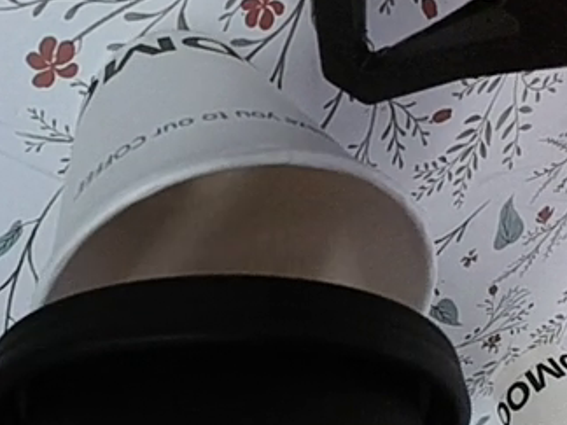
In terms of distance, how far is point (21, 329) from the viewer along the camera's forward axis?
3.21 inches

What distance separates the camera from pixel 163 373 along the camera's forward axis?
0.250 feet

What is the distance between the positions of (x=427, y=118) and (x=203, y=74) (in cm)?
12.1

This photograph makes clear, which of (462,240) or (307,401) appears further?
(462,240)

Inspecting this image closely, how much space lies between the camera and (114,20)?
0.600 ft

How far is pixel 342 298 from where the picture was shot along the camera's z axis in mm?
83

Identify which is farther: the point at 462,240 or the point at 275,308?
the point at 462,240

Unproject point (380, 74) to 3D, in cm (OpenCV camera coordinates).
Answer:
(2.2, -3.1, 13.2)

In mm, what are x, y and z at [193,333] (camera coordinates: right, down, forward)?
(-11, 16, 75)

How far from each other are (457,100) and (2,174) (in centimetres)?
18.5

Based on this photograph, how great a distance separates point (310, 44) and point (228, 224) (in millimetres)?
118

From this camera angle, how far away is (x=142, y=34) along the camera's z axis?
0.188m

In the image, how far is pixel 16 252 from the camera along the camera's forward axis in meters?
0.222

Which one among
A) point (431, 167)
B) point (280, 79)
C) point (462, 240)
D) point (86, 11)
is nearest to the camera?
point (86, 11)

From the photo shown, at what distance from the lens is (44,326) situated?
79mm

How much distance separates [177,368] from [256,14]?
0.149 meters

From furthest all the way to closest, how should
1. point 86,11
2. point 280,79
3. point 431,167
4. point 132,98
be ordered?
point 431,167 → point 280,79 → point 86,11 → point 132,98

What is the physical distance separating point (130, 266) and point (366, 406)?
5.0 cm

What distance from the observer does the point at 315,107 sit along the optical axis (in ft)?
0.738

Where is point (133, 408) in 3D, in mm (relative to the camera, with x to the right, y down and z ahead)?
(-19, 26, 74)

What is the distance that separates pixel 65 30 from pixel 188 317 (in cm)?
13.9

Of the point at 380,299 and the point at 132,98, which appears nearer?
the point at 380,299

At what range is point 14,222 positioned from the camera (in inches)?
8.43
